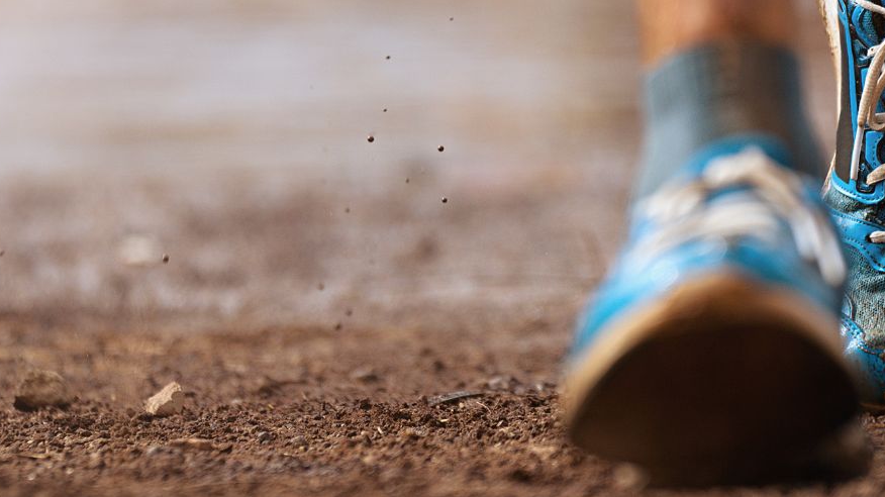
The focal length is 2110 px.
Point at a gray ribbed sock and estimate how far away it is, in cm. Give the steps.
Position in the image: (722, 106)
Edges: (645, 122), (801, 90)
Span in pixels = √((801 − 645)² + (122 − 90)²) = 159 px
Actual span ≈ 6.4 cm
Depth = focal length × actual span ÷ span in pixels = 2110 × 6.4 ÷ 159 = 84.9 cm
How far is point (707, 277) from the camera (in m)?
0.757
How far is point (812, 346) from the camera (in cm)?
75.5
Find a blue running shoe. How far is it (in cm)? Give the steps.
Position in the image: (722, 333)
Edges: (701, 486), (746, 136)
Span in pixels = √((746 − 701)² + (486 − 136)²) = 353 px
Actual span ≈ 13.0 cm
Depth = focal length × actual span ÷ span in pixels = 2110 × 13.0 ÷ 353 = 77.7 cm
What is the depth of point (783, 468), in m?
0.794
